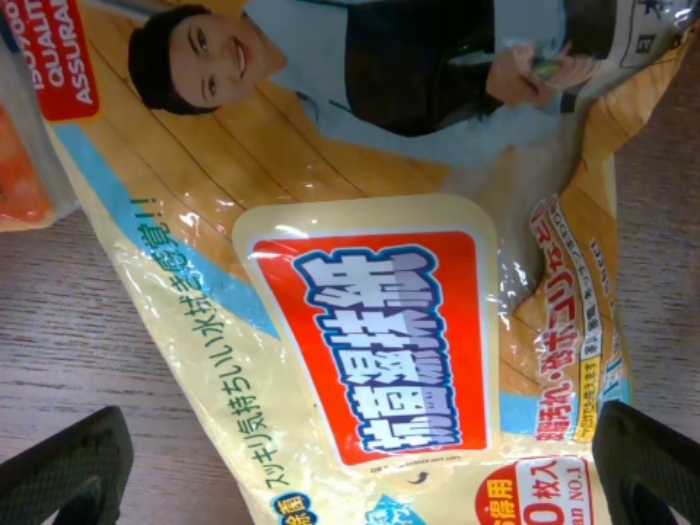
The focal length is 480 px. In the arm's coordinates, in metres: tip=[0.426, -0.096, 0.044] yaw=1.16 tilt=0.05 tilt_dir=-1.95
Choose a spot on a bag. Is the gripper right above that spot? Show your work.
Bag: pixel (340, 159)
Spot straight below the gripper: (365, 364)
Gap right in the image ~ -0.003 m
Gap up in the image ~ 0.053 m
Image right, in the arm's axes = (cos(yaw), sin(yaw)) = (cos(1.16), sin(1.16)) = (0.399, 0.917)
Image up, in the arm's axes = (-sin(yaw), cos(yaw)) = (-0.917, 0.399)
Move = gap right * image right + gap up * image up = -0.003 * (0.399, 0.917) + 0.053 * (-0.917, 0.399) = (-0.050, 0.018) m
Goal = tip + move = (0.426, -0.096) + (-0.050, 0.018) = (0.376, -0.078) m
Length of the move = sqrt((-0.050)**2 + 0.018**2) = 0.053 m
Lined up (within 0.02 m)? 0.053 >= 0.02, so no
